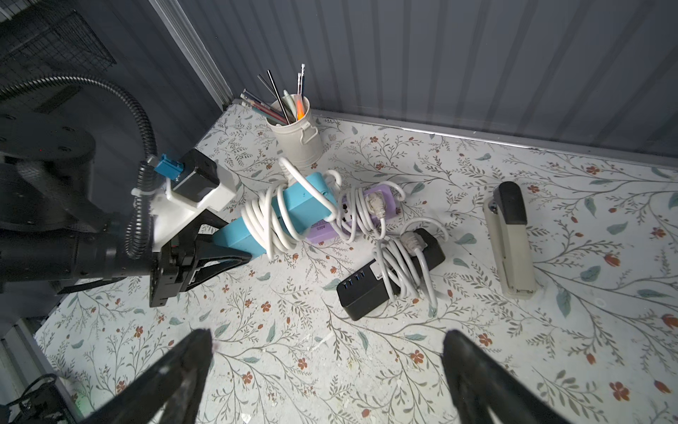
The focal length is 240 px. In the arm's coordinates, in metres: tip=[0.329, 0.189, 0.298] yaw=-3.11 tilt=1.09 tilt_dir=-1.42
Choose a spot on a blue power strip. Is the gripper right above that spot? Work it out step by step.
Blue power strip: at (304, 205)
Spot straight below the gripper: (377, 376)
Offset right in the picture ≈ -0.054 m
Offset up in the picture ≈ 0.144 m
Picture right, in the arm's axes = (cos(yaw), sin(yaw)) = (cos(-3.11), sin(-3.11)) = (-1.000, -0.032)
Picture up, in the arm's axes = (-sin(yaw), cos(yaw)) = (0.032, -1.000)
Move = offset right · picture right + offset up · picture up = -0.054 · (-1.000, -0.032) + 0.144 · (0.032, -1.000) = (0.059, -0.142) m
Target = tip + move = (0.329, 0.189) + (0.059, -0.142) = (0.388, 0.047) m
Distance to move = √(0.059² + (-0.142)²) = 0.154 m
Lined up (within 0.02 m)? 0.154 ≥ 0.02, so no
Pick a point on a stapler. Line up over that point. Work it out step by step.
Stapler: at (509, 235)
Spot straight below the gripper: (377, 376)
Offset right in the picture ≈ 0.197 m
Offset up in the picture ≈ 0.146 m
Picture right, in the arm's axes = (cos(yaw), sin(yaw)) = (cos(-3.11), sin(-3.11)) = (-1.000, -0.032)
Picture up, in the arm's axes = (-sin(yaw), cos(yaw)) = (0.032, -1.000)
Move = offset right · picture right + offset up · picture up = 0.197 · (-1.000, -0.032) + 0.146 · (0.032, -1.000) = (-0.192, -0.152) m
Target = tip + move = (0.329, 0.189) + (-0.192, -0.152) = (0.137, 0.037) m
Distance to move = √((-0.192)² + (-0.152)²) = 0.245 m
Lined up before moving (within 0.02 m)? 0.245 ≥ 0.02, so no
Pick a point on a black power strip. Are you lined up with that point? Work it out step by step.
Black power strip: at (389, 280)
Spot straight below the gripper: (377, 376)
Offset right in the picture ≈ 0.030 m
Offset up in the picture ≈ 0.096 m
Picture right, in the arm's axes = (cos(yaw), sin(yaw)) = (cos(-3.11), sin(-3.11)) = (-1.000, -0.032)
Picture up, in the arm's axes = (-sin(yaw), cos(yaw)) = (0.032, -1.000)
Move = offset right · picture right + offset up · picture up = 0.030 · (-1.000, -0.032) + 0.096 · (0.032, -1.000) = (-0.027, -0.097) m
Target = tip + move = (0.329, 0.189) + (-0.027, -0.097) = (0.302, 0.092) m
Distance to move = √((-0.027)² + (-0.097)²) = 0.101 m
Lined up (within 0.02 m)? 0.101 ≥ 0.02, so no
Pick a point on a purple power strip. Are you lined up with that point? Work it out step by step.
Purple power strip: at (352, 212)
Spot straight below the gripper: (377, 376)
Offset right in the picture ≈ -0.013 m
Offset up in the picture ≈ 0.199 m
Picture right, in the arm's axes = (cos(yaw), sin(yaw)) = (cos(-3.11), sin(-3.11)) = (-1.000, -0.032)
Picture up, in the arm's axes = (-sin(yaw), cos(yaw)) = (0.032, -1.000)
Move = offset right · picture right + offset up · picture up = -0.013 · (-1.000, -0.032) + 0.199 · (0.032, -1.000) = (0.019, -0.199) m
Target = tip + move = (0.329, 0.189) + (0.019, -0.199) = (0.348, -0.010) m
Distance to move = √(0.019² + (-0.199)²) = 0.200 m
Lined up (within 0.02 m)? 0.200 ≥ 0.02, so no
